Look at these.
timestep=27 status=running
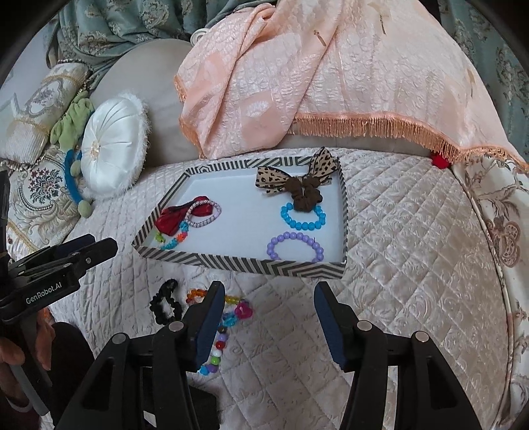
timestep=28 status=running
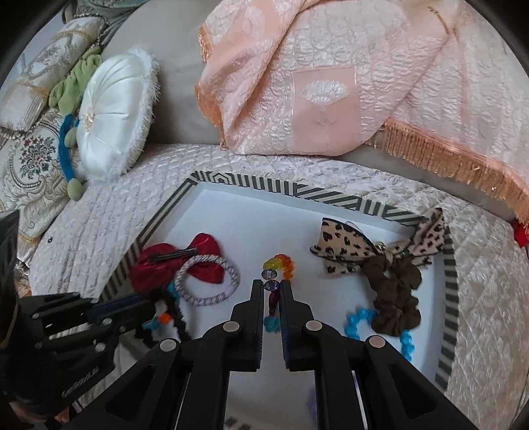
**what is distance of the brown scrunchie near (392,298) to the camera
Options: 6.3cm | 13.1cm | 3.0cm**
13.1cm

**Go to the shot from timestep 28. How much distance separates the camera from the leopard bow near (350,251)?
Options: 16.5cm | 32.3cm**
16.5cm

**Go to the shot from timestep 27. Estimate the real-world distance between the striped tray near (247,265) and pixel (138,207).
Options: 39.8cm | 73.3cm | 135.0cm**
39.8cm

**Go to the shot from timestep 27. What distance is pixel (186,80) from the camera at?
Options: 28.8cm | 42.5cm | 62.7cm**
42.5cm

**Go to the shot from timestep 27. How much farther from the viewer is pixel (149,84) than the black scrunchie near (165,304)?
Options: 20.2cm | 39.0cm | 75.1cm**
20.2cm

